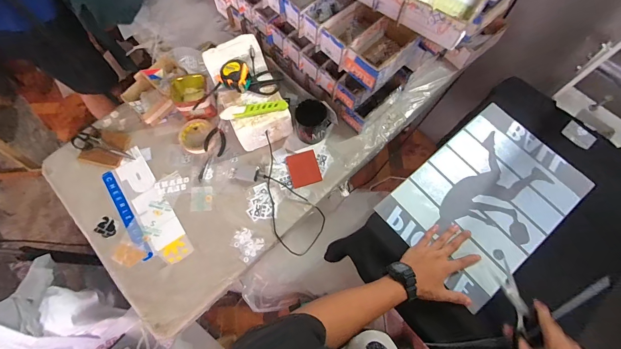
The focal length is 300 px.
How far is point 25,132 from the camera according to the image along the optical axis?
170.6 cm

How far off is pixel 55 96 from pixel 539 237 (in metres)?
2.38

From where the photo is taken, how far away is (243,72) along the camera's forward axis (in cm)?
71.6

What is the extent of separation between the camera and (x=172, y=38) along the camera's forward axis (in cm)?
98.1

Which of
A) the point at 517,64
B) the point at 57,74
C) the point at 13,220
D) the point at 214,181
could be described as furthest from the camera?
the point at 13,220

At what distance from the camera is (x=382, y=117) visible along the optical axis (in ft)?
2.80

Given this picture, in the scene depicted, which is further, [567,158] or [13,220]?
[13,220]

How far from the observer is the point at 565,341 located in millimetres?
491

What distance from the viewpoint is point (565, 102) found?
32.96 inches

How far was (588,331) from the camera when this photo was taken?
62.2 centimetres

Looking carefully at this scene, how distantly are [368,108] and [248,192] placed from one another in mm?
400

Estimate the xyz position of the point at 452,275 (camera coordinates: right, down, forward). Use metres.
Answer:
(0.274, 0.195, 0.583)

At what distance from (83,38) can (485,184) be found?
4.549 feet

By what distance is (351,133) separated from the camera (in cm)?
83.2

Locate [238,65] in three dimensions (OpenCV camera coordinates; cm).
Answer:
(-17.1, -25.8, 72.0)

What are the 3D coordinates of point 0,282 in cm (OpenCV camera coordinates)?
(-151.0, 52.7, 147.4)

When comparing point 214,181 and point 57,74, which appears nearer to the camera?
point 214,181

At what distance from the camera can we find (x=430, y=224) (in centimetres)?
61.5

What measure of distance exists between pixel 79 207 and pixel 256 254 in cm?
48.0

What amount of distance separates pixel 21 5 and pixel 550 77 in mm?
1681

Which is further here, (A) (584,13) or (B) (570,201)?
(A) (584,13)

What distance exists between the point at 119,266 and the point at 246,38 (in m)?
0.63

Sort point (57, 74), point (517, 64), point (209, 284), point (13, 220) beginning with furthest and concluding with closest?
point (13, 220) > point (57, 74) > point (517, 64) > point (209, 284)
